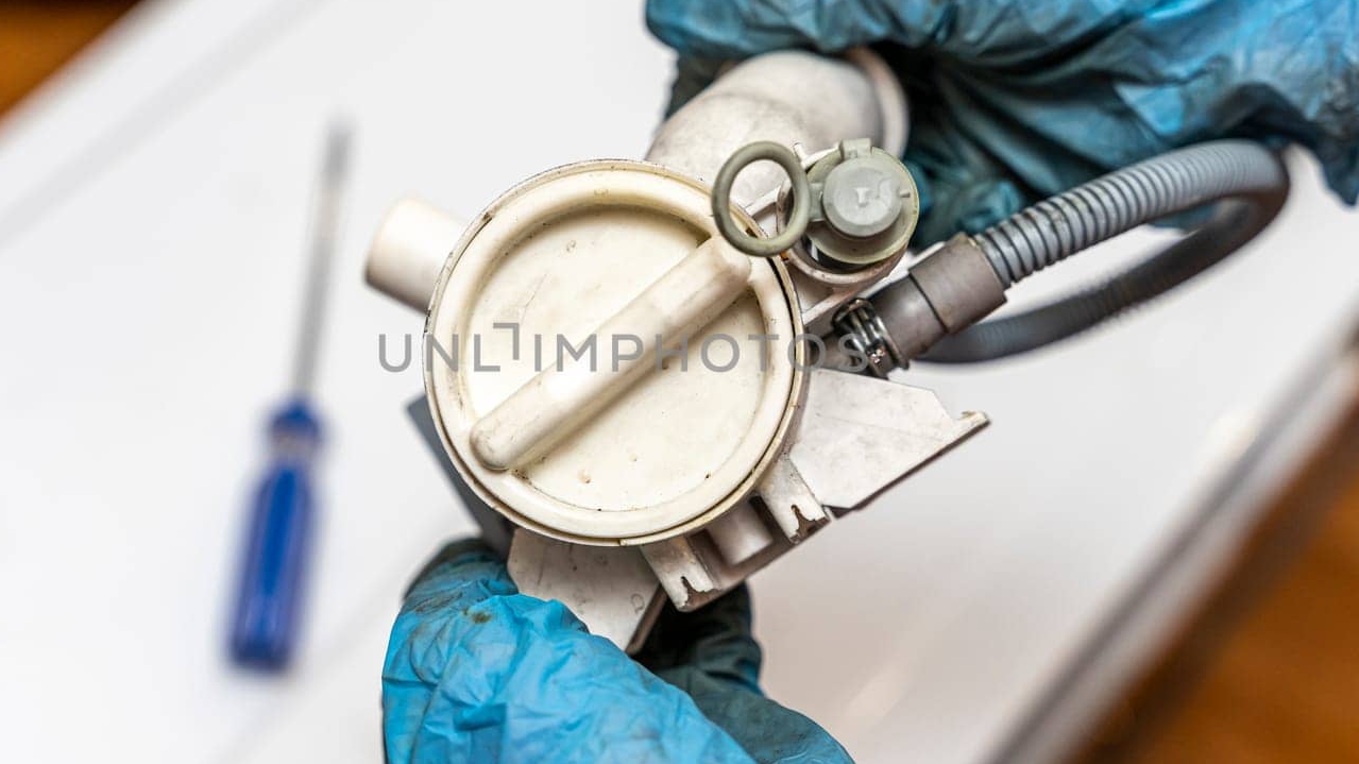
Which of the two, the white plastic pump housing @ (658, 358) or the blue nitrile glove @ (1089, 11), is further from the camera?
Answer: the blue nitrile glove
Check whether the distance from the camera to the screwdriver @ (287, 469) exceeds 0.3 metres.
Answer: yep
